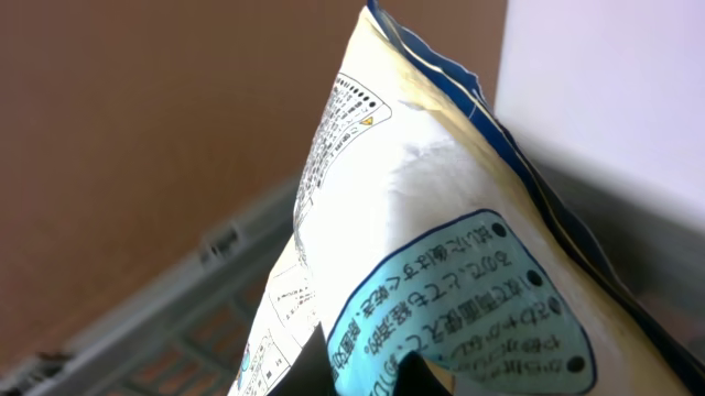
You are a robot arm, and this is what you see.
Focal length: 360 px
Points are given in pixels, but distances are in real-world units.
The spot at pixel (581, 29) and the spot at pixel (149, 327) are 49.6 centimetres apart.
The estimated depth of the spot at pixel (524, 40) from the camera is 45.3 centimetres.
Along the camera's viewing axis, the spot at pixel (581, 29) is 39.9 centimetres out.
Between the spot at pixel (600, 146) and the spot at pixel (609, 47), the one lying at greater depth is the spot at pixel (600, 146).
Along the camera's viewing axis, the spot at pixel (149, 327) is 19.6 centimetres out.
A string stretched from the spot at pixel (137, 318) to the spot at pixel (524, 40) would measure 50.2 centimetres.
In this photo, of the spot at pixel (675, 139) and the spot at pixel (137, 318), the one closer to the camera is the spot at pixel (137, 318).
